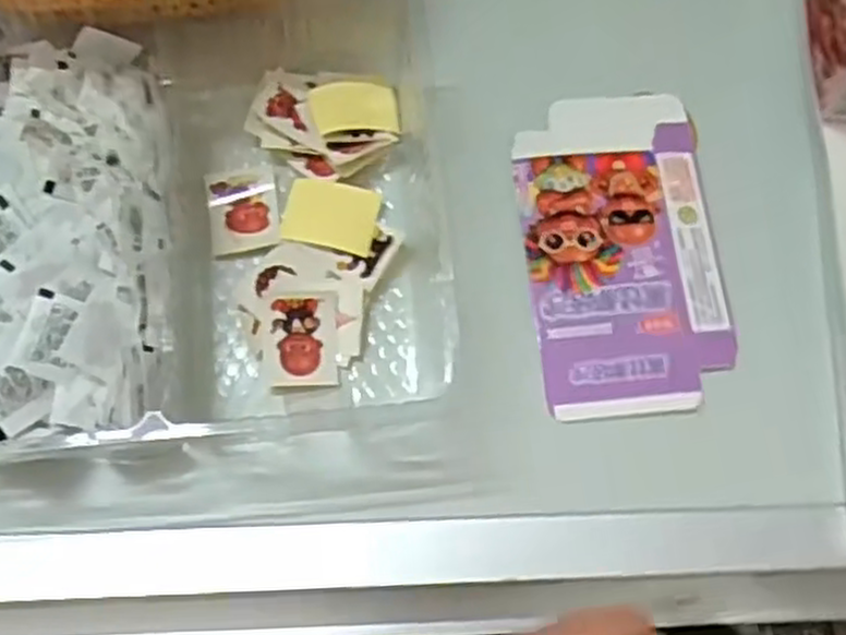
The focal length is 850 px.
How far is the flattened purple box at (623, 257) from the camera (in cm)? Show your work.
Edge pixels: (598, 97), (646, 415)
Actual span ≈ 14.0 cm
Span in pixels = √((646 − 598)² + (415 − 97)²) = 322 px
Depth = focal length × actual span / span in pixels = 850 × 14.0 / 322 = 37.0 cm
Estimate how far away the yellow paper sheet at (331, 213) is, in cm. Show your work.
Edge pixels: (284, 206), (377, 227)
Actual span ≈ 4.1 cm
Span in pixels = √((377 − 284)² + (227 − 206)²) = 95 px
Depth = focal length × actual span / span in pixels = 850 × 4.1 / 95 = 36.7 cm
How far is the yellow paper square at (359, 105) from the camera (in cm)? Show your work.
Edge pixels: (307, 108), (398, 106)
Actual span ≈ 4.1 cm
Span in pixels = √((398 − 307)² + (108 − 106)²) = 91 px
Depth = focal length × actual span / span in pixels = 850 × 4.1 / 91 = 38.3 cm
